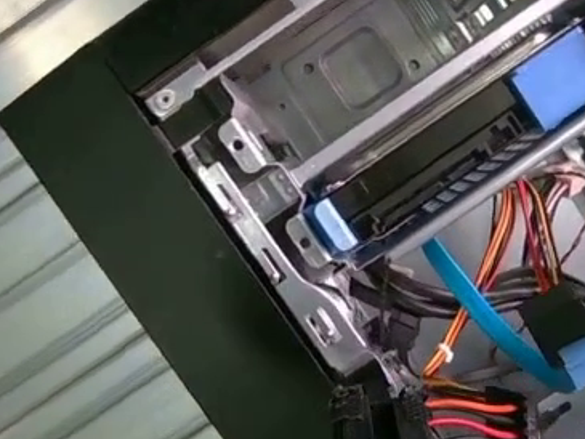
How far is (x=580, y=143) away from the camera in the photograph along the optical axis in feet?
1.095

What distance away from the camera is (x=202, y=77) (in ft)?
0.603

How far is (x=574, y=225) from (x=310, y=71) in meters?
0.169

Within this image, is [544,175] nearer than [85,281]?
Yes

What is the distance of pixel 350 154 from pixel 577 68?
7.5cm

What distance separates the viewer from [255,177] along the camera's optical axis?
196 millimetres

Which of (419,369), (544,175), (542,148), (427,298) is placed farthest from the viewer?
(419,369)

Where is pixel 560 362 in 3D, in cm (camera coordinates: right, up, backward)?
(6.0, -3.2, -14.1)

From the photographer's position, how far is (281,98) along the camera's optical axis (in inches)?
13.64

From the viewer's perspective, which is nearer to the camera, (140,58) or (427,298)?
(140,58)

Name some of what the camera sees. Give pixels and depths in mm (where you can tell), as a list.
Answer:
- disk (451, 189): 199 mm
- light blue flat cable (483, 314)

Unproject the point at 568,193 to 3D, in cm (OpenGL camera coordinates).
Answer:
(14.4, 1.4, -32.2)

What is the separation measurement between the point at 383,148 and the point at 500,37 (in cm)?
5.0

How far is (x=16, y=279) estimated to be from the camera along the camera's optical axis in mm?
372

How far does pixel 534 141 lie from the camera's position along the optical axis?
19.9cm

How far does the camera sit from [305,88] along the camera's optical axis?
0.346 metres

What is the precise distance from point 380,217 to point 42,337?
25.3cm

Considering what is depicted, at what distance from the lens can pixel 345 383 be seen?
190 millimetres
